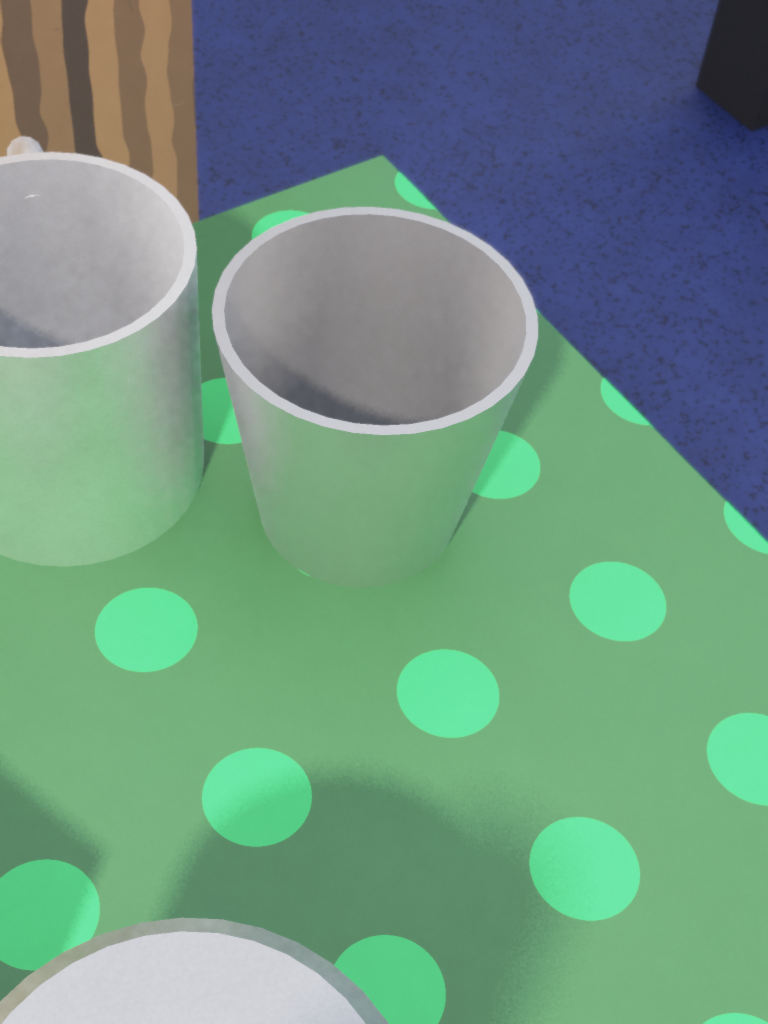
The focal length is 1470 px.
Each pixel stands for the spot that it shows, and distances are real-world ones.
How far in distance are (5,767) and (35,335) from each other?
0.445 feet

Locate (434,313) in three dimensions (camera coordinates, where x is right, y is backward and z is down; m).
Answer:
(0.014, -0.407, -0.055)

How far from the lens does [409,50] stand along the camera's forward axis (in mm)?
2089

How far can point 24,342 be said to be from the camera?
0.437 metres

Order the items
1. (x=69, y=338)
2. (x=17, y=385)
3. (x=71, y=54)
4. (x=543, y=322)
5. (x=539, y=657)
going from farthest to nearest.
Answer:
(x=71, y=54) > (x=543, y=322) > (x=69, y=338) > (x=539, y=657) > (x=17, y=385)

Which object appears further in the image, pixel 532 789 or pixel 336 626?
pixel 336 626

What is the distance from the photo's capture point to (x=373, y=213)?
1.288 ft

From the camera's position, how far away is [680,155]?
1.981 meters

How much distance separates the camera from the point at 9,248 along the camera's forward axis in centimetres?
40.9

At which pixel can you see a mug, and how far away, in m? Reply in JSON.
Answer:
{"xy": [106, 397], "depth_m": 0.362}

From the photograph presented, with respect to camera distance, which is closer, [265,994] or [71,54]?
[265,994]

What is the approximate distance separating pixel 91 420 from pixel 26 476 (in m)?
0.027

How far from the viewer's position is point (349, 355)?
422mm

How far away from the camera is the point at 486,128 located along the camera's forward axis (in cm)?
198.8

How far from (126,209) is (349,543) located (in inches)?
4.29

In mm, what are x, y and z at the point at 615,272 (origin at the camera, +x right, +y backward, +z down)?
(287, -1823, -297)

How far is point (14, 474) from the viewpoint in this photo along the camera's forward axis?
0.378 m

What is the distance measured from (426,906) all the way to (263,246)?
0.171 metres
